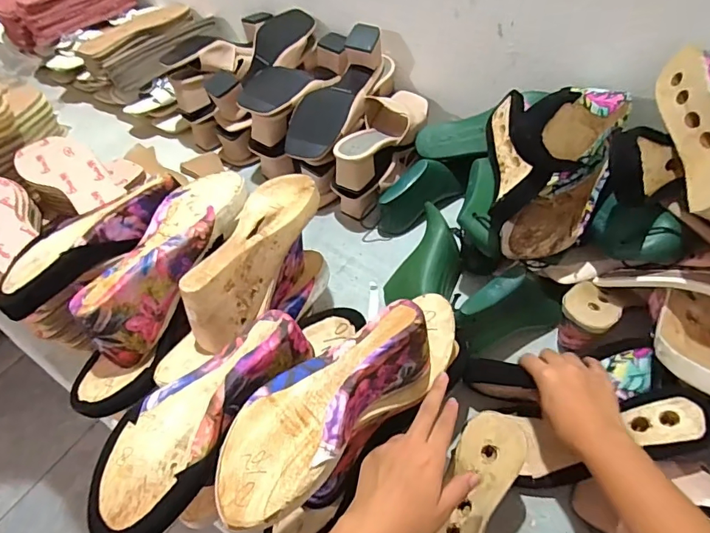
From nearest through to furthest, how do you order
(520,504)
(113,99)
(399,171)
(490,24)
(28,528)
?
(520,504) → (490,24) → (399,171) → (113,99) → (28,528)

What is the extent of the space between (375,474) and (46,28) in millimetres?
1150

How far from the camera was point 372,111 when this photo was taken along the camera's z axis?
790 mm

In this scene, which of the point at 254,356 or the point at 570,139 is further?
the point at 570,139

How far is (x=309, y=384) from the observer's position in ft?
1.213

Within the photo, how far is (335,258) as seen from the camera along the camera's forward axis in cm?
73.9

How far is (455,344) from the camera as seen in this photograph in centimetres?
52.9

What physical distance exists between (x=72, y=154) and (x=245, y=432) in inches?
20.42

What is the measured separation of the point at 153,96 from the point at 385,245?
1.850 feet

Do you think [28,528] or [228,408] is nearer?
[228,408]

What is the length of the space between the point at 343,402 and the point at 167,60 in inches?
28.53

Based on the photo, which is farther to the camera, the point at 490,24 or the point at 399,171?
the point at 399,171

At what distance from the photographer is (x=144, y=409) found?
370 mm

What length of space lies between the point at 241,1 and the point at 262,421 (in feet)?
2.843

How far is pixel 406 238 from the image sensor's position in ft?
2.465

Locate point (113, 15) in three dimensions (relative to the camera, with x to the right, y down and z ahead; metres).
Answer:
(-0.561, -0.583, 1.079)

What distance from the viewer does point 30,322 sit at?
1.911 ft

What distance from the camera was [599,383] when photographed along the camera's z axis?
1.496 ft

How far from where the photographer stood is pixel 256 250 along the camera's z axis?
48.4cm

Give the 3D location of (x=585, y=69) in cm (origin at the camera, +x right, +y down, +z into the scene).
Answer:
(31.0, -26.5, 62.4)

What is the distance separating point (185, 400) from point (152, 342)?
0.464ft

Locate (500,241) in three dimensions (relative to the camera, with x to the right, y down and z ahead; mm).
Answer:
(180, -31, 574)

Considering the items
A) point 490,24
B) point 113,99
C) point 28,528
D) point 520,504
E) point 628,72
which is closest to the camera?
point 520,504
